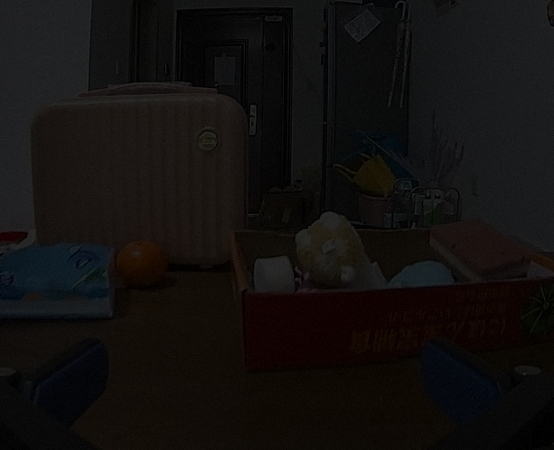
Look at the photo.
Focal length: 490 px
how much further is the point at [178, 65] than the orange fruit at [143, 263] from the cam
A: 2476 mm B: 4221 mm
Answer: B: 4221 mm
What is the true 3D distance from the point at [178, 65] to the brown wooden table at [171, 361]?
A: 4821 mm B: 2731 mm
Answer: A: 4821 mm
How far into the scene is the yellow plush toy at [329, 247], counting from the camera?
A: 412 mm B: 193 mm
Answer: A: 412 mm
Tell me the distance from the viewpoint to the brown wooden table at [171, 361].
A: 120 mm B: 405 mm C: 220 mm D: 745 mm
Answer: B: 405 mm
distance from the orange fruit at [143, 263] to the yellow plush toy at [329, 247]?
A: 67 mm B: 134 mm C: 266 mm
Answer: C: 266 mm
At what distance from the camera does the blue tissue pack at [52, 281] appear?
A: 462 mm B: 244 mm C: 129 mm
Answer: A: 462 mm
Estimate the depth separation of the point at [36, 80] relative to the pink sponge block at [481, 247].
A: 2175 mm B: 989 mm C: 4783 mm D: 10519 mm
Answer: A: 2175 mm
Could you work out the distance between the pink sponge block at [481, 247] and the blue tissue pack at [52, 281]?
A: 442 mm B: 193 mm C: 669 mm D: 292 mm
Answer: A: 442 mm
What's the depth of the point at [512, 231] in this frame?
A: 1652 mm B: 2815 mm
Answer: A: 1652 mm
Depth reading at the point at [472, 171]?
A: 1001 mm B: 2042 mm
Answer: B: 2042 mm
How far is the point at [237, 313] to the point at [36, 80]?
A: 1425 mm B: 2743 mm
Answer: B: 2743 mm
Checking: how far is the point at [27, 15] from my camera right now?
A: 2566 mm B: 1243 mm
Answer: A: 2566 mm
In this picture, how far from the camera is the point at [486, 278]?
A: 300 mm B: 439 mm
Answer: B: 439 mm
